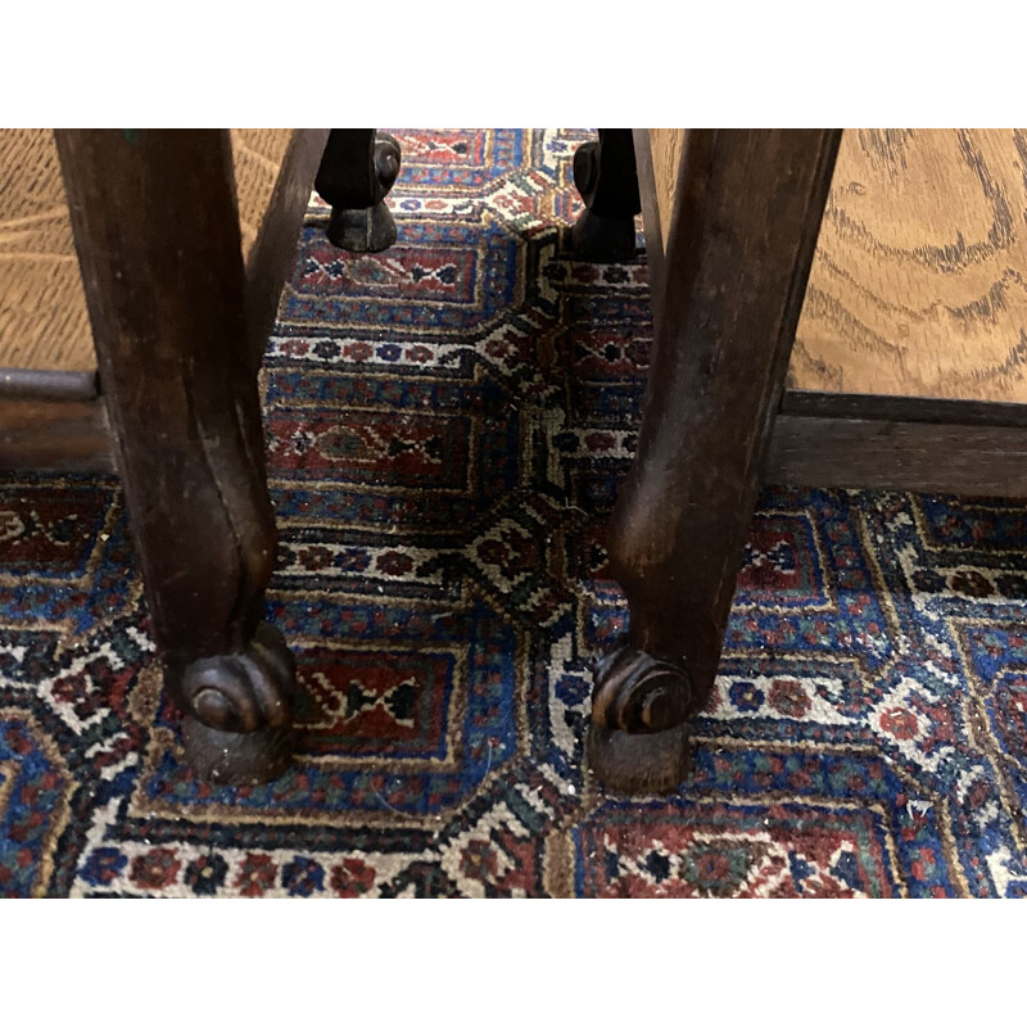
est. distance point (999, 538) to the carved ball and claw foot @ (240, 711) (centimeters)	50.9
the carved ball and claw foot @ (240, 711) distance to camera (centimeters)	94.4
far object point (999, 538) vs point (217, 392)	point (999, 538)
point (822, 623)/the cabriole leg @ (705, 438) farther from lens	point (822, 623)
